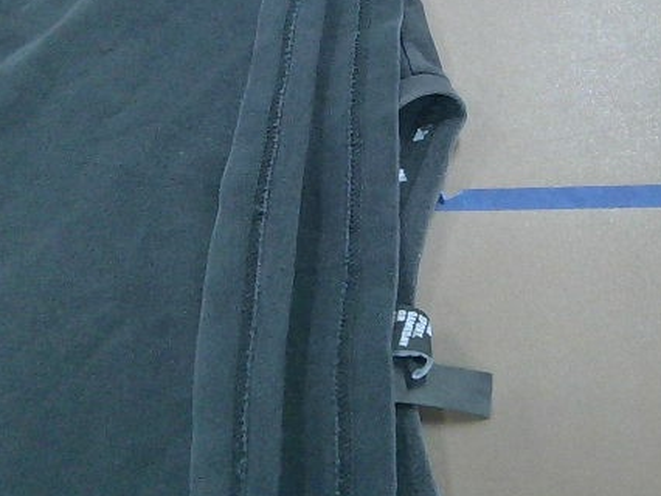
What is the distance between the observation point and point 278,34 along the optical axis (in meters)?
0.331

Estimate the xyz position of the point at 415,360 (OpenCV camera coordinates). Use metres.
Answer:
(0.031, 0.042, 0.266)

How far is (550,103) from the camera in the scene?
0.997 ft

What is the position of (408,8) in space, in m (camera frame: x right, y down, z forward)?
(0.037, -0.112, 0.330)

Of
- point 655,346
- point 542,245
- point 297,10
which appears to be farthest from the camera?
point 297,10

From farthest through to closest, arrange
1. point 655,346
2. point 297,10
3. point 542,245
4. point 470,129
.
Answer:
point 297,10
point 470,129
point 542,245
point 655,346

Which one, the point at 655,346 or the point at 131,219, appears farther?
the point at 131,219

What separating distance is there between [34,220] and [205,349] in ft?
0.337

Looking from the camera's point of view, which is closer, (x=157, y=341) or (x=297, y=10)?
(x=157, y=341)

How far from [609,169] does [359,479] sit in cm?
15.8

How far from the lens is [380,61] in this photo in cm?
31.5

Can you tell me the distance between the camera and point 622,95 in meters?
0.300

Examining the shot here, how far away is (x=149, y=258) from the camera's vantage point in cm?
30.3

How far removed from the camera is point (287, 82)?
1.042 feet

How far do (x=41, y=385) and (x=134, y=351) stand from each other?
3.9 cm

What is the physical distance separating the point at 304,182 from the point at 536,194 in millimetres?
97

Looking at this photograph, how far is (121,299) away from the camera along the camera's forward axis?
0.300 meters

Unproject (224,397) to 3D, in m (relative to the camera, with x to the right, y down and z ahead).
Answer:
(-0.039, 0.055, 0.272)

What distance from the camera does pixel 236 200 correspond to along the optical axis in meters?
0.301

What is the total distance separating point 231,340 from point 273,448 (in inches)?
1.72

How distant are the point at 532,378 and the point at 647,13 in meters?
0.176

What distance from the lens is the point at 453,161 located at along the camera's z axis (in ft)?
0.993

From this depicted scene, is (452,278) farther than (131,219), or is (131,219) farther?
(131,219)
